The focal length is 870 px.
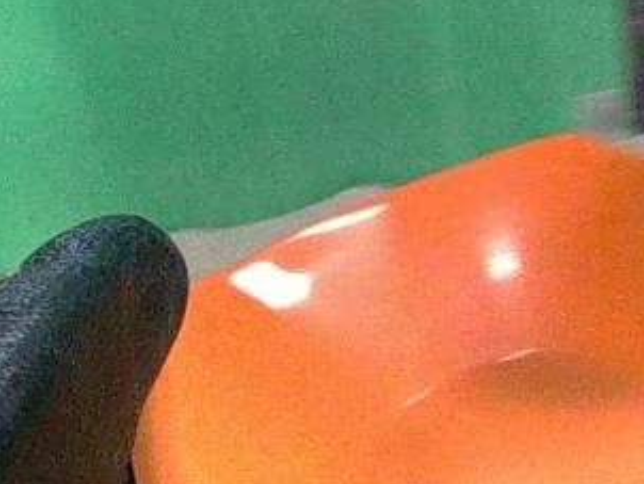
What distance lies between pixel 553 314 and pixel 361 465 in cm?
8.1

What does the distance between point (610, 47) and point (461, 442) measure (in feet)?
0.72

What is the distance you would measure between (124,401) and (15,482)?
0.071ft

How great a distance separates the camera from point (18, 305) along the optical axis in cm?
7.6

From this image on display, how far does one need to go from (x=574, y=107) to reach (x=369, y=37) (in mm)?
106

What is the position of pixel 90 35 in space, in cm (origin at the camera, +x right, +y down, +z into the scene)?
(-10.4, -9.4, 39.6)

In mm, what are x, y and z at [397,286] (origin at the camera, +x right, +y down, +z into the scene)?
(26, 15, 293)

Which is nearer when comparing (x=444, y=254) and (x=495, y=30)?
(x=444, y=254)

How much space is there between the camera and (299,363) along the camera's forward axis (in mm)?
270

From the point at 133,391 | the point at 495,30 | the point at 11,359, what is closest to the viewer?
the point at 11,359

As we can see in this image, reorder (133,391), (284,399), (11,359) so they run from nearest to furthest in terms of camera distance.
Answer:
(11,359) < (133,391) < (284,399)

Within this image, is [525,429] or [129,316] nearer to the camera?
[129,316]

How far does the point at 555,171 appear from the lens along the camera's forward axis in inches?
11.51

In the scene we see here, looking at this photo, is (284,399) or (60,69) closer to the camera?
(284,399)

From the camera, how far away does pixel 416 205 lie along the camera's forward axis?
30.1 centimetres

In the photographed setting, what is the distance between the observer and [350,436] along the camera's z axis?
0.27 m

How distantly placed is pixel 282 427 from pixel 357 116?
8.08 inches

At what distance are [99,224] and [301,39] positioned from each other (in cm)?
31.8

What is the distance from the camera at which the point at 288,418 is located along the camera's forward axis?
253 millimetres

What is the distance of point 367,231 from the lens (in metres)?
0.29

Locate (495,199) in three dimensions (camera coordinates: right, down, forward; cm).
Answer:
(6.1, -1.5, 29.9)

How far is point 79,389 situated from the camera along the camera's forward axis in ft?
0.24

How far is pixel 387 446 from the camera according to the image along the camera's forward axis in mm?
266
